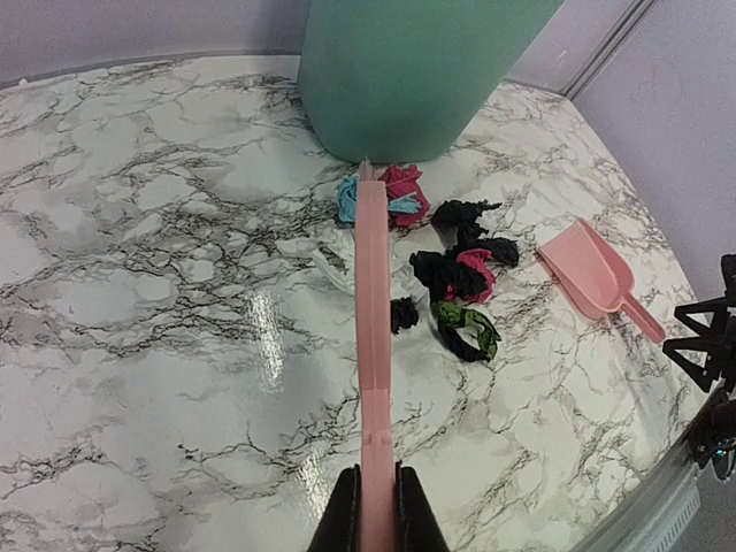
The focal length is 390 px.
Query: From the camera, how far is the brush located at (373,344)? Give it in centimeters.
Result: 11 cm
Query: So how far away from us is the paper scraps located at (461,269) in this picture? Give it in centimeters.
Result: 35 cm
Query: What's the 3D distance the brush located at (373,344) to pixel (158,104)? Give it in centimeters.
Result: 43 cm
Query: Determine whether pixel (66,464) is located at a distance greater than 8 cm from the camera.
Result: yes
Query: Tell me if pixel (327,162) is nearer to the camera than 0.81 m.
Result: yes
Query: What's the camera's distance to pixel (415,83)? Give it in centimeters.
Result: 32 cm
